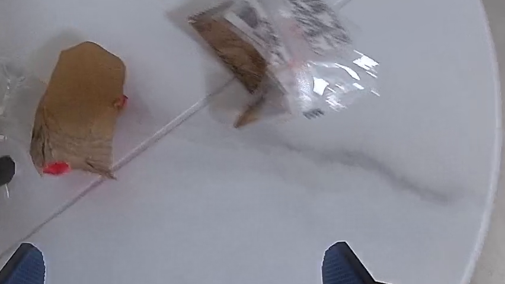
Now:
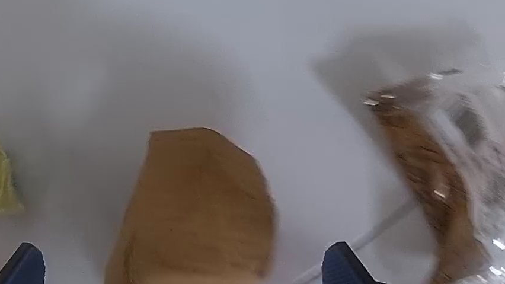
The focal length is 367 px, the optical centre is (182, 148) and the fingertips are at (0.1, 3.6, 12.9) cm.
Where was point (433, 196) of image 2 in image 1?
[243, 69]
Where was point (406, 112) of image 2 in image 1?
[211, 19]
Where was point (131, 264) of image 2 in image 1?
[45, 109]
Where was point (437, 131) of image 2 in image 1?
[230, 25]
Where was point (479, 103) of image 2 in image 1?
[257, 2]
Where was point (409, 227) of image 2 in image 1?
[232, 94]
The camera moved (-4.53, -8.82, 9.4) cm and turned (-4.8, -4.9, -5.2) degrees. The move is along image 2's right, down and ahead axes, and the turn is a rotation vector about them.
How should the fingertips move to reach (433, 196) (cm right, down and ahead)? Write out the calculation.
In image 1: (243, 69)
Lens distortion: too large to triangulate
Depth ~ 13.2 cm
Right of the camera ~ 11.0 cm
Down from the camera ~ 2.1 cm
From the fingertips = (right, down, depth) - fingertips = (11.0, 2.1, 13.2) - (0.1, 3.6, 12.9) = (10.9, -1.5, 0.3) cm
Between the fingers? no
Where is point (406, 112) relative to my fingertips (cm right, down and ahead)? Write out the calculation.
In image 1: (211, 19)
Lens distortion: too large to triangulate
Depth ~ 13.4 cm
Right of the camera ~ 9.5 cm
Down from the camera ~ -1.5 cm
From the fingertips = (right, down, depth) - fingertips = (9.5, -1.5, 13.4) - (0.1, 3.6, 12.9) = (9.4, -5.1, 0.5) cm
Between the fingers? no
